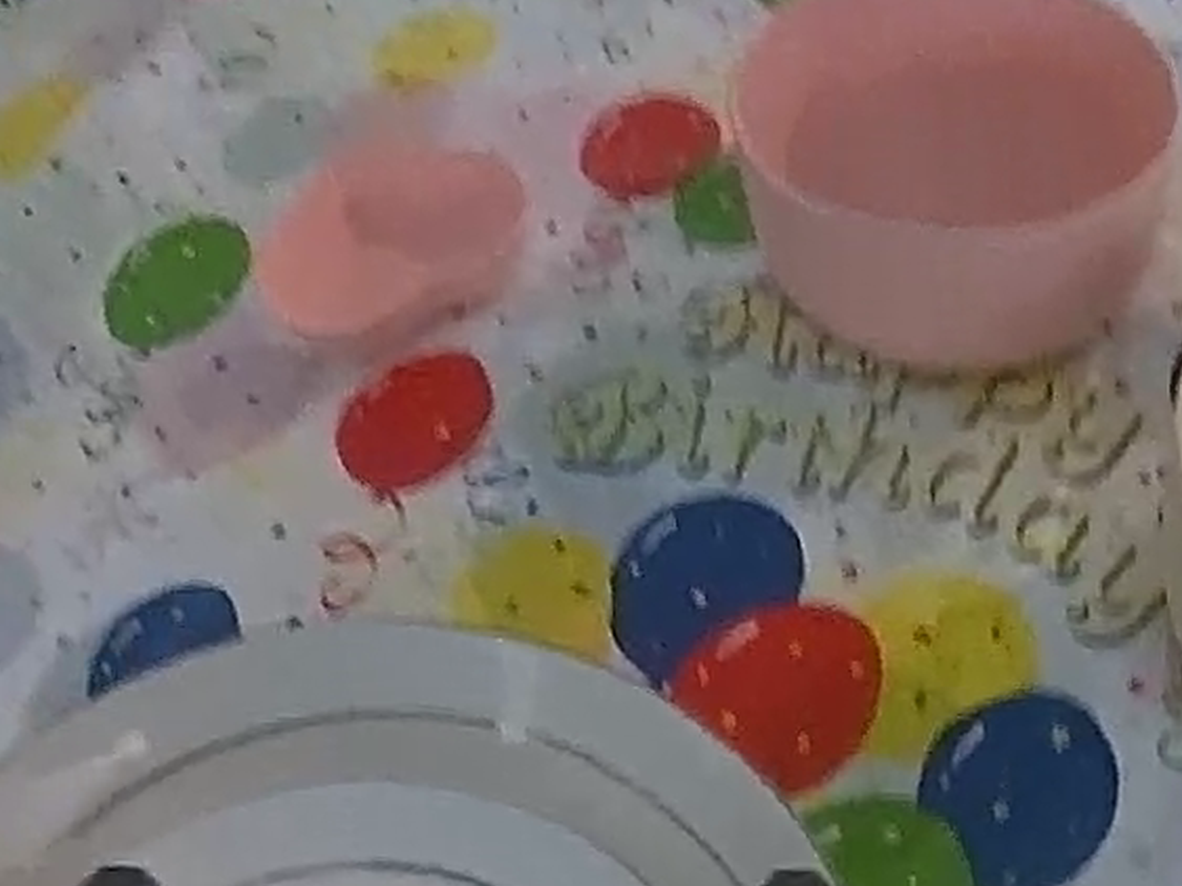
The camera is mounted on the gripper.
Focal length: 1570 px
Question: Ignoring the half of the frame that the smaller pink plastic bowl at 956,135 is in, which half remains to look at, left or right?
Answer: Left.

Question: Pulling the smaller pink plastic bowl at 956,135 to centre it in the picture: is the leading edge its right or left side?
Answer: Left.

